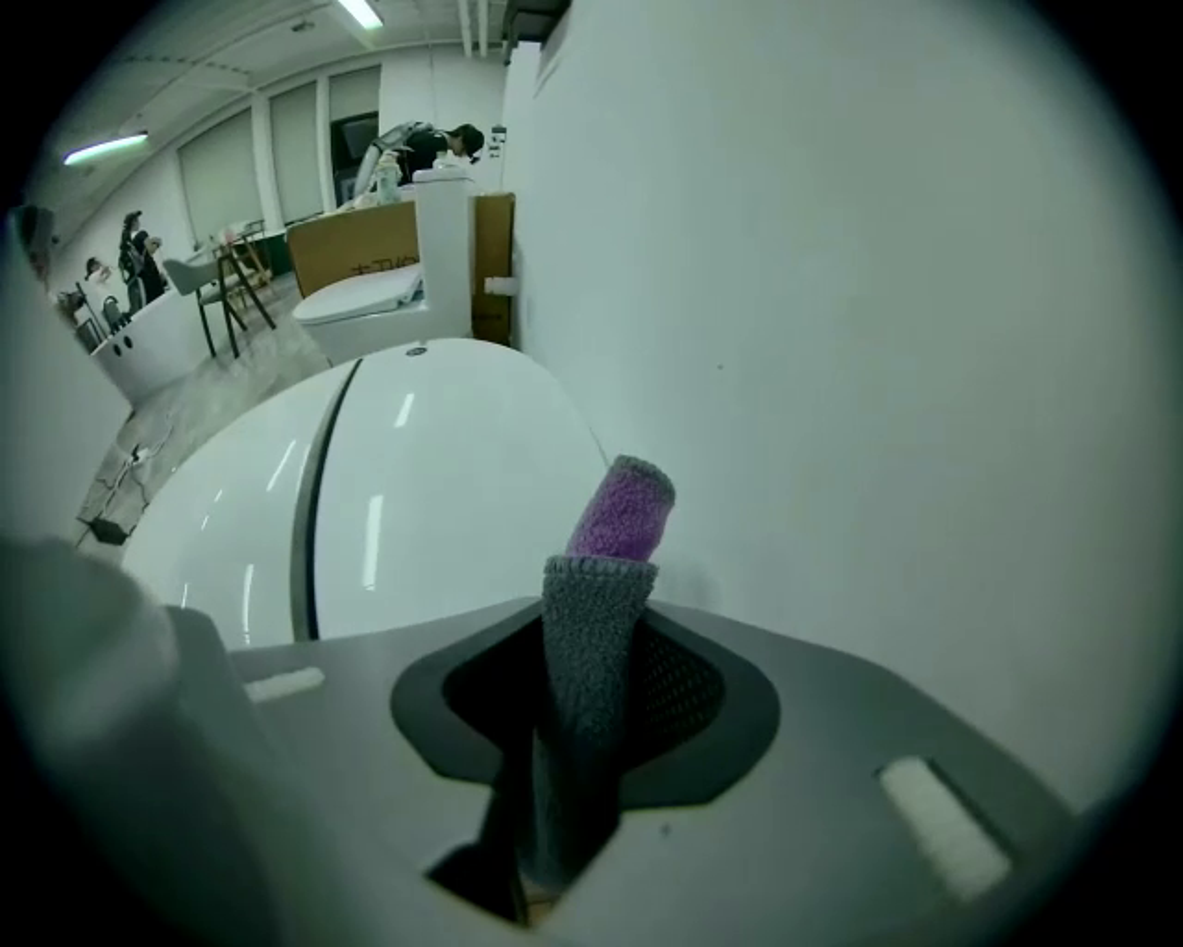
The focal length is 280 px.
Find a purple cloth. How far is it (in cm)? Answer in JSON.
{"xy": [625, 504], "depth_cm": 9.4}
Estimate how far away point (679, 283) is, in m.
0.13
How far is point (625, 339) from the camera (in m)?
0.19
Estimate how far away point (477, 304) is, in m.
1.00
